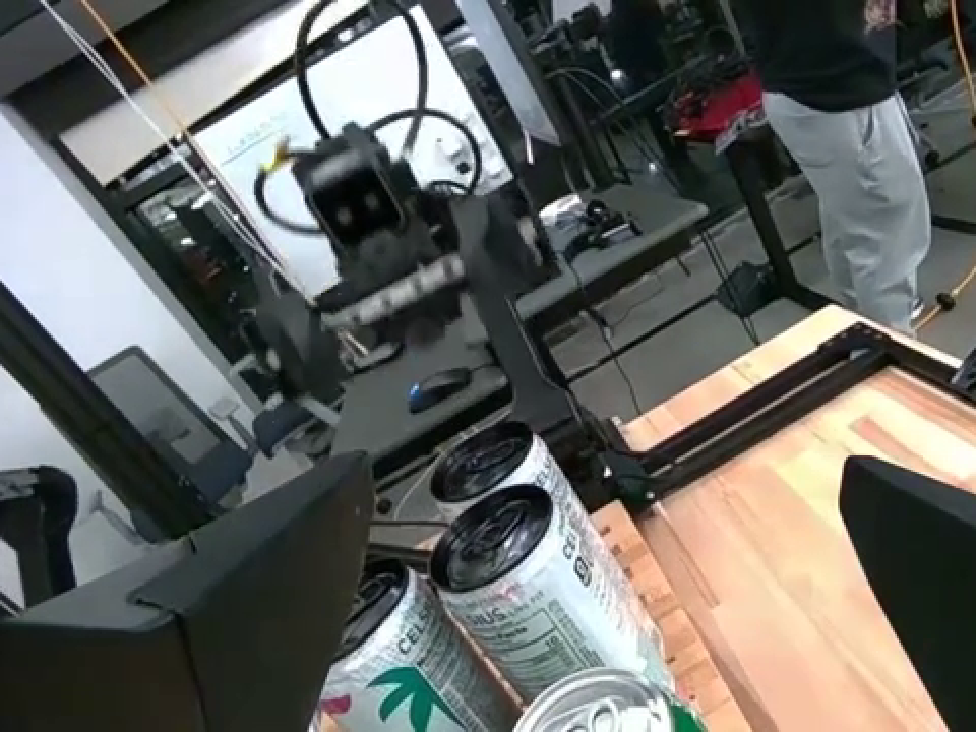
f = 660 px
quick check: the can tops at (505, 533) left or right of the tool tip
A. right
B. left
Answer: B
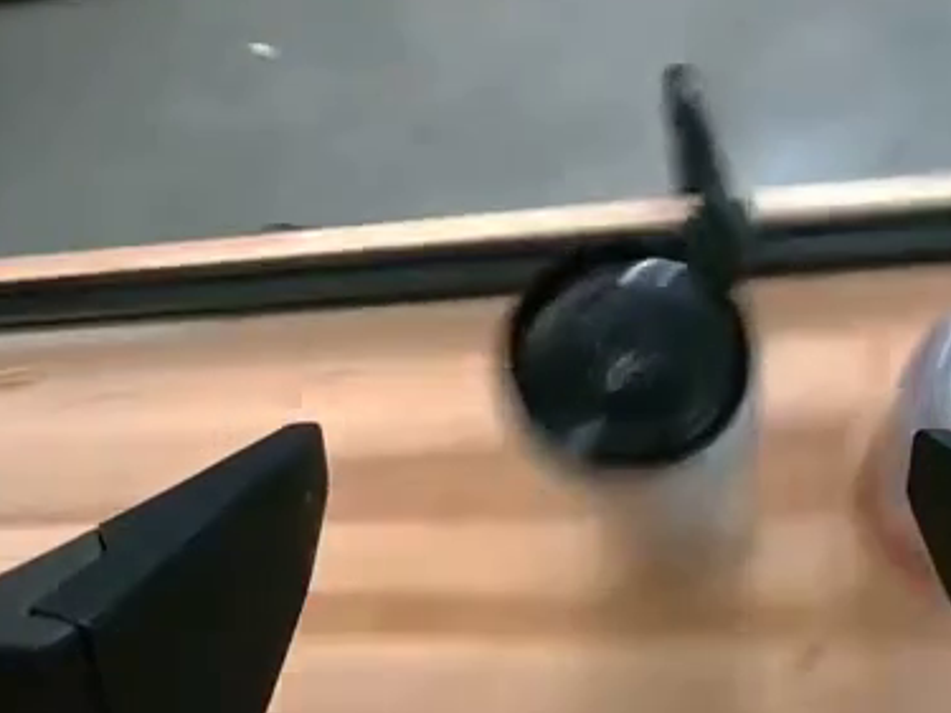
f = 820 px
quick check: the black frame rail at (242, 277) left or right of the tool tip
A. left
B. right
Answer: A
